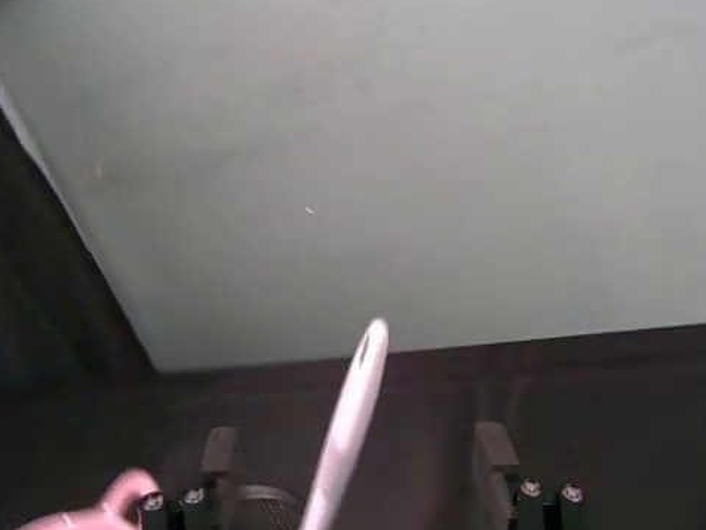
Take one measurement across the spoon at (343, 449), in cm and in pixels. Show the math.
Actual span ≈ 1.2 cm
Edges: (324, 442), (357, 454)
Apparent span = √((357 - 324)² + (454 - 442)²) = 35 px
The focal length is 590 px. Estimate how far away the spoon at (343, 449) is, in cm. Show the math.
Depth = focal length · actual span / apparent span = 590 · 1.2 / 35 = 20.2 cm
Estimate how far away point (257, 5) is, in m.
0.72
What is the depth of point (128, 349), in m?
1.02
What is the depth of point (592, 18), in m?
0.61
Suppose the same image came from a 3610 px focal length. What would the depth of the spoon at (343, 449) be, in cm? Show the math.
Depth = focal length · actual span / apparent span = 3610 · 1.2 / 35 = 123.8 cm
